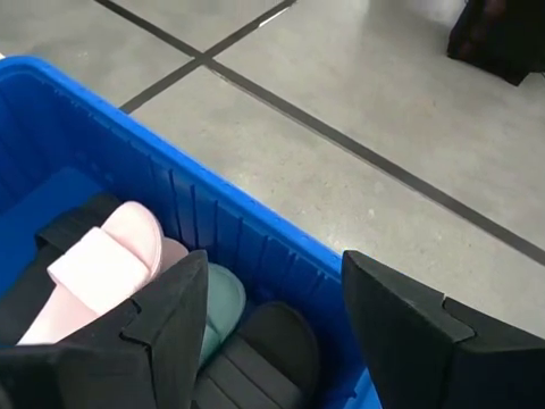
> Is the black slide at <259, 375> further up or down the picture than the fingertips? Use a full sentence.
The black slide at <259, 375> is further down in the picture.
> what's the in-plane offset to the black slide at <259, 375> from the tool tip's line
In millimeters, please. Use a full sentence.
For the TCP to aim directly at the black slide at <259, 375>, the required in-plane correction is 2mm to the left and 216mm down.
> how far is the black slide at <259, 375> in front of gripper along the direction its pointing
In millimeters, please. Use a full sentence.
Ignoring sideways offset, the black slide at <259, 375> is ahead of the fingertips along the gripper's axis by 169mm.
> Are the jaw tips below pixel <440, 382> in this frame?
No.
